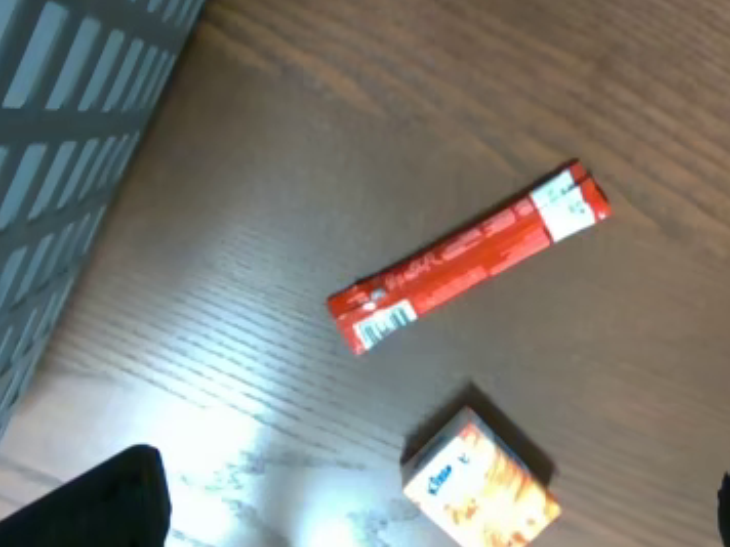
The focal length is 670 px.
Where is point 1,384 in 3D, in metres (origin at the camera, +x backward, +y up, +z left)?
(-0.282, -0.044, 0.143)

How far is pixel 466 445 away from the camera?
354mm

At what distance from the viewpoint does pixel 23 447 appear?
0.383m

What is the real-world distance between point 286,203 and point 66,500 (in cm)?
28.3

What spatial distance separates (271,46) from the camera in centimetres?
34.1

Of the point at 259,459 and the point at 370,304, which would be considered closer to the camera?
the point at 370,304

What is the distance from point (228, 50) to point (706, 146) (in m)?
0.260

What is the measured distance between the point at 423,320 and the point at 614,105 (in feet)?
0.513

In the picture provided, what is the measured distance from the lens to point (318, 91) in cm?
34.5

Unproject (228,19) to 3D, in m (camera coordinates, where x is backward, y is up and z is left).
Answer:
(-0.339, 0.128, 0.068)

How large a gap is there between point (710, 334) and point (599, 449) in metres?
0.093

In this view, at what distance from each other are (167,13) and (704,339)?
1.058 ft

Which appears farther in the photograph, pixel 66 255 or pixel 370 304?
pixel 370 304

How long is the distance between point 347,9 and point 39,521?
0.308 m

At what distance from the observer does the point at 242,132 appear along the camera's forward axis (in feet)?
1.148

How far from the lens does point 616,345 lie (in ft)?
1.210

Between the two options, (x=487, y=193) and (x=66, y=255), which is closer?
(x=66, y=255)

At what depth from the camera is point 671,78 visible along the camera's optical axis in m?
0.341

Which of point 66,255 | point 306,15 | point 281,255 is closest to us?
point 66,255

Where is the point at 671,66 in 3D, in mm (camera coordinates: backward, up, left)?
(-339, 112, -166)

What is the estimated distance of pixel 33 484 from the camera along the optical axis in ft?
1.271

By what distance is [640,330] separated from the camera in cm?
36.7

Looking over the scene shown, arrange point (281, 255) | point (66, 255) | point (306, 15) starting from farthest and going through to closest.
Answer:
point (281, 255)
point (306, 15)
point (66, 255)
